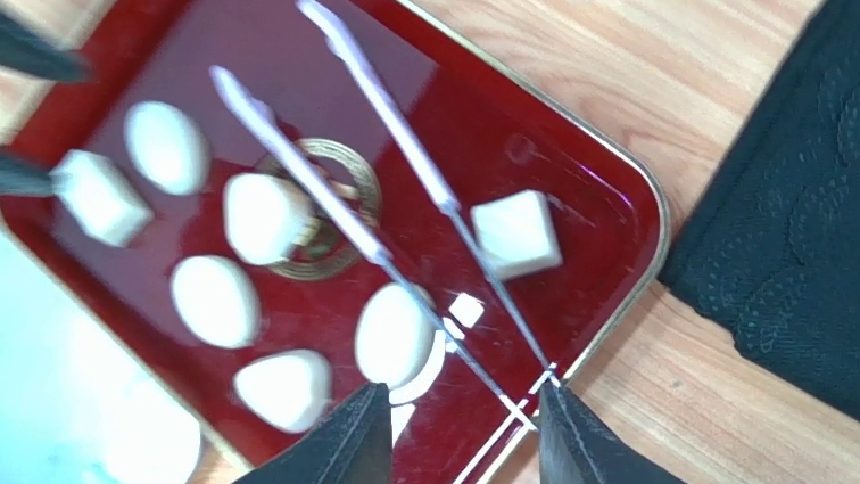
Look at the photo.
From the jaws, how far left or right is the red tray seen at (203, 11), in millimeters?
108mm to the left to line up with the red tray seen at (203, 11).
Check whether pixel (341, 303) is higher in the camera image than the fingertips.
Yes.
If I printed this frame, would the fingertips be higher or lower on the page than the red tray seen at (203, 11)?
In the frame, the fingertips appear lower than the red tray seen at (203, 11).
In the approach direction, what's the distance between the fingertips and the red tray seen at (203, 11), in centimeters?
Something like 20.8cm.
